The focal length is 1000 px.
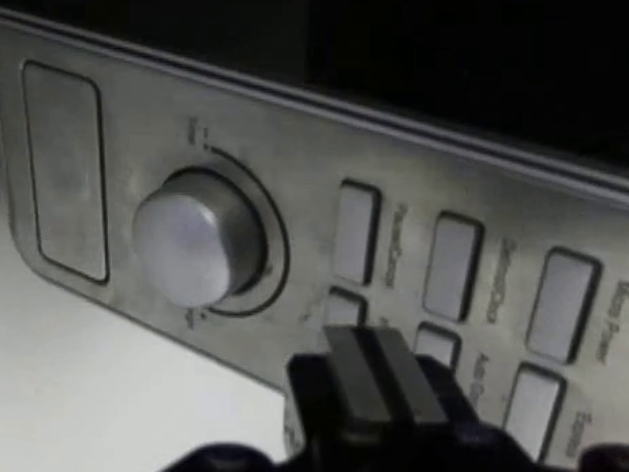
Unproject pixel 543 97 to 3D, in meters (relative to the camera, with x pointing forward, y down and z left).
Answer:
(0.179, -0.024, -0.039)

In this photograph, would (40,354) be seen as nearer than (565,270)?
No

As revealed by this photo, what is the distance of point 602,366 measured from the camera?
0.627 ft

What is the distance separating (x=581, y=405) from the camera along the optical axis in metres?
0.20

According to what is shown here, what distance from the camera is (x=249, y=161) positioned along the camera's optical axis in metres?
0.22

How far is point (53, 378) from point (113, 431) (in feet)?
0.18

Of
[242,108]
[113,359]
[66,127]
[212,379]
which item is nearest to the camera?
[242,108]

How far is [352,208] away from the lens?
20.9 cm

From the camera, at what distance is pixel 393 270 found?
0.21 meters

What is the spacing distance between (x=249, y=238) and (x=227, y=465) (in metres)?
0.11

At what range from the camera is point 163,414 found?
0.43 meters

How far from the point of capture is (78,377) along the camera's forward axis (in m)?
0.36

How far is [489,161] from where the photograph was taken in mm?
189

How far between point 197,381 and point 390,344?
11.56 inches

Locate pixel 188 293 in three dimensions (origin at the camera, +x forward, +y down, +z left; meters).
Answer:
(0.234, 0.014, 0.030)

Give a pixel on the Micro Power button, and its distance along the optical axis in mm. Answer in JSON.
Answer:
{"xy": [564, 307], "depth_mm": 191}

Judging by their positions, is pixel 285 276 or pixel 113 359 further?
pixel 113 359

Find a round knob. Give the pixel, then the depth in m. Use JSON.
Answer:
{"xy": [197, 240], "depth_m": 0.226}

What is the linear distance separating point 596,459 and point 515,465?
11 millimetres
